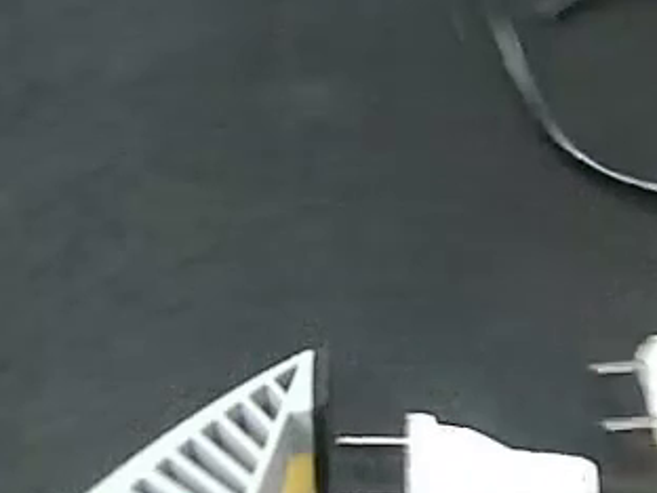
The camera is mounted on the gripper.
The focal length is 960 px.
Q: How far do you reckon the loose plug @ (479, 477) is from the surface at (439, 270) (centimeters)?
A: The distance is about 5.0 centimeters.
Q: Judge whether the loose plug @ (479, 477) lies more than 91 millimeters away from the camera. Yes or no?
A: Yes.
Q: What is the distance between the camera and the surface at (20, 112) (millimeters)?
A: The surface at (20, 112) sits about 245 millimeters away.
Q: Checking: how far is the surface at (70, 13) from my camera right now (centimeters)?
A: About 25.9 centimeters from the camera.
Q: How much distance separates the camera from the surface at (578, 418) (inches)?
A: 8.1 inches, roughly.
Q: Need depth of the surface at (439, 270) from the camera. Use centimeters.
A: About 22.3 centimeters.
